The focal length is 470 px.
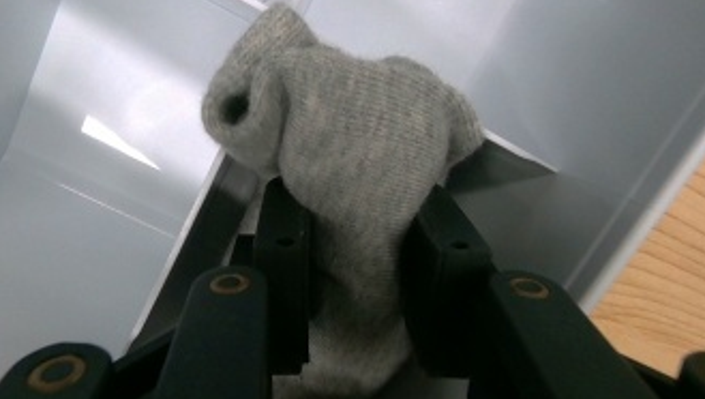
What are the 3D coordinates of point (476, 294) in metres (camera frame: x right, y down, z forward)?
(0.019, 0.015, 0.076)

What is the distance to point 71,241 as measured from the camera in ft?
0.389

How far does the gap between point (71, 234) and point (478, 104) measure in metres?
0.121

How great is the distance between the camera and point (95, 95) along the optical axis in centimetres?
13.0

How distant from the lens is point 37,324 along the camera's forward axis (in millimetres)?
93

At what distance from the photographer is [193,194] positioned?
0.142 metres

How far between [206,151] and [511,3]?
0.100 meters

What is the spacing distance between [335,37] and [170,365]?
0.107 m

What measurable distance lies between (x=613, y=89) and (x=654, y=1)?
19 millimetres

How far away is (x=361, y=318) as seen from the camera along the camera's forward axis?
0.089m

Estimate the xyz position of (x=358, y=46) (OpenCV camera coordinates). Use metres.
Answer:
(0.002, -0.045, 0.137)

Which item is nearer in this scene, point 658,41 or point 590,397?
point 590,397

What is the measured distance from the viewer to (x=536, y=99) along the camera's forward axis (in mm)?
115

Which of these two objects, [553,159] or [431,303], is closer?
[431,303]

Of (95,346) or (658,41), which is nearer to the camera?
(95,346)

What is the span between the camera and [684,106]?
0.077 m

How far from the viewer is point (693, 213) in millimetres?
166

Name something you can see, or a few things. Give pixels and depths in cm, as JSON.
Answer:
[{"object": "compartment walls", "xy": [20, 101], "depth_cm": 12.5}, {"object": "rolled grey sock", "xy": [352, 134], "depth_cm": 8.3}]
